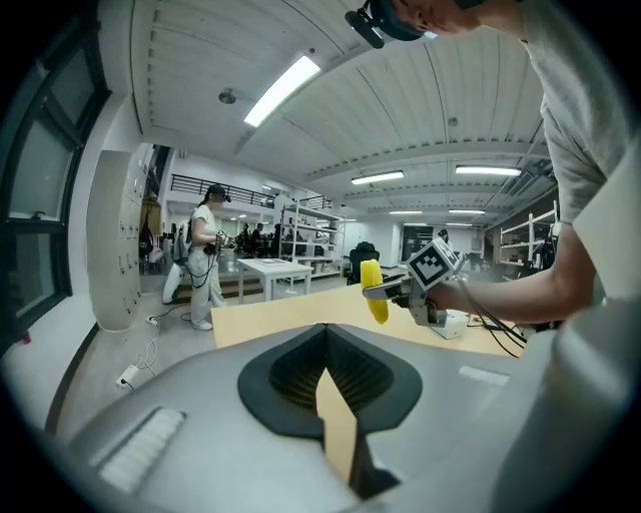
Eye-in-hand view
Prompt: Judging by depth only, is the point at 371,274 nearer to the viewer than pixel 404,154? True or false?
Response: True

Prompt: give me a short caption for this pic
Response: a fisheye view of people working with hand-held grippers indoors.

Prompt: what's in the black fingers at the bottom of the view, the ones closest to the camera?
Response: nothing, they look empty

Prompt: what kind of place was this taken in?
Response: it's a big indoor workspace with tables, shelves, lockers and strip lights on the ceiling.

